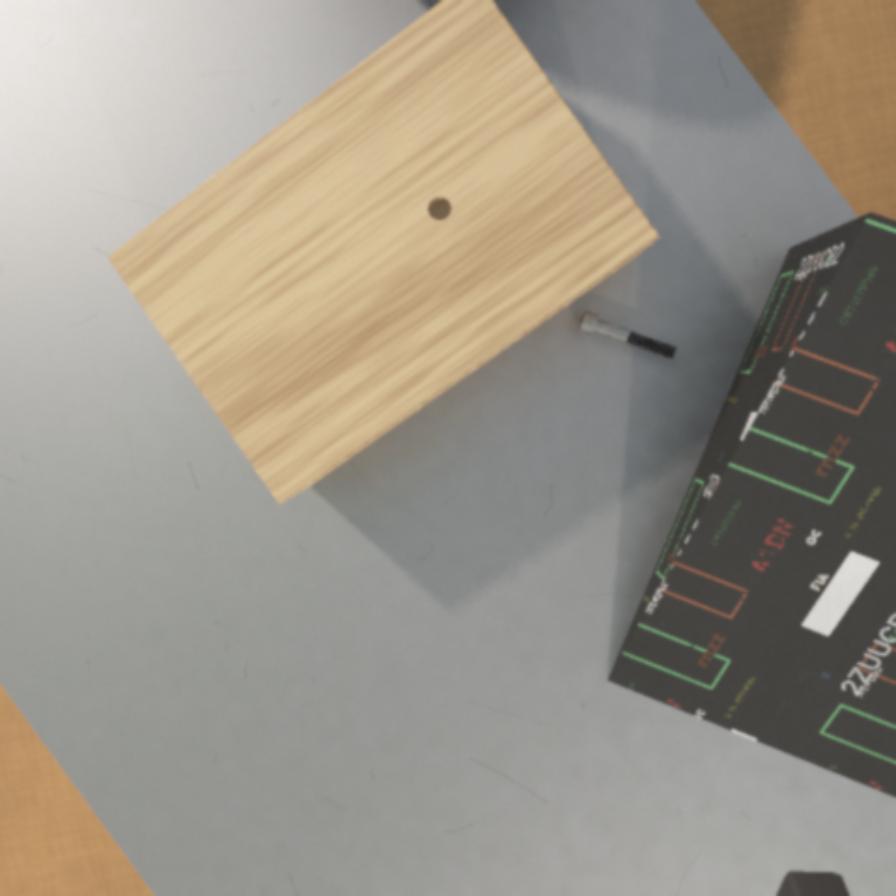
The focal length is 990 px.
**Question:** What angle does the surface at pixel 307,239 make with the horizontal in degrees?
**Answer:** Approximately 0°

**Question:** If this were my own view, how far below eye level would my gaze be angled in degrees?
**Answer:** Approximately 86°

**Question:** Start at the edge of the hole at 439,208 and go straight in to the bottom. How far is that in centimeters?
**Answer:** Approximately 0.5cm

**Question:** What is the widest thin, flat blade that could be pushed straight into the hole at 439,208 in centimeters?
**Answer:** Approximately 0.6cm

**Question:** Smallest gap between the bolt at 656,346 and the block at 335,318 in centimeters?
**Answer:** Approximately 0.4cm

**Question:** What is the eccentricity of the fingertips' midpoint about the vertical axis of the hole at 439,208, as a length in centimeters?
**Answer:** Approximately 9.9cm

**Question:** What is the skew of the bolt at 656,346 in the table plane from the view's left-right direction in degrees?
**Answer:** Approximately 20°

